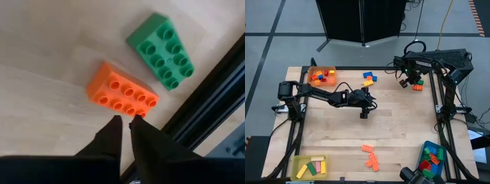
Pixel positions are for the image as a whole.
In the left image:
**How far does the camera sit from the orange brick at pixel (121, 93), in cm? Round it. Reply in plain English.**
The range from the camera to the orange brick at pixel (121, 93) is 14 cm.

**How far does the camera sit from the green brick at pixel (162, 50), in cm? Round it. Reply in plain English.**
The range from the camera to the green brick at pixel (162, 50) is 13 cm.

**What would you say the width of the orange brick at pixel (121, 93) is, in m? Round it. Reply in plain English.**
The estimated width of the orange brick at pixel (121, 93) is 0.03 m.

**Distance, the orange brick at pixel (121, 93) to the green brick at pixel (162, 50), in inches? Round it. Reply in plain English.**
The distance of the orange brick at pixel (121, 93) from the green brick at pixel (162, 50) is about 2 in.

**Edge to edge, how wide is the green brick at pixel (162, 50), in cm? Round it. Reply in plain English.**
The span of the green brick at pixel (162, 50) from edge to edge is 3 cm.

